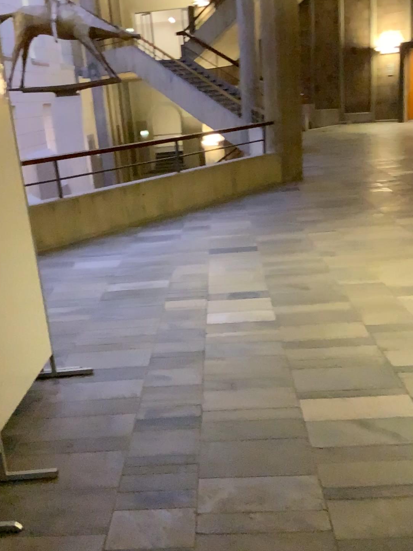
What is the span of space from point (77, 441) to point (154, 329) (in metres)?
1.30

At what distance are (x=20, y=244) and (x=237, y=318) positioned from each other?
151 cm

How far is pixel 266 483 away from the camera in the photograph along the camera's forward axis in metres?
2.26

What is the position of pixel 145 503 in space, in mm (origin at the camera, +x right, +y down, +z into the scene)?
(-219, 828, 2187)

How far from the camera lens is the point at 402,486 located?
218cm

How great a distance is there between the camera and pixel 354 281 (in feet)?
14.5

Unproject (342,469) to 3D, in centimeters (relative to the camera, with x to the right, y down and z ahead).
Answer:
(51, 73, 231)

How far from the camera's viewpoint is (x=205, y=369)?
3.23m

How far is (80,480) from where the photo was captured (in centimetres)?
234

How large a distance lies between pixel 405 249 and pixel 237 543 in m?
3.56

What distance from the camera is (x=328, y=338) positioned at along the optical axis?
138 inches

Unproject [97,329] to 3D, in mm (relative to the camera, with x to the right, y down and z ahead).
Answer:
(-708, 353, 3918)

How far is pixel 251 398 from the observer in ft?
9.51

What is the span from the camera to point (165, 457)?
8.07ft

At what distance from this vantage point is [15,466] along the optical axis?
2.44 m
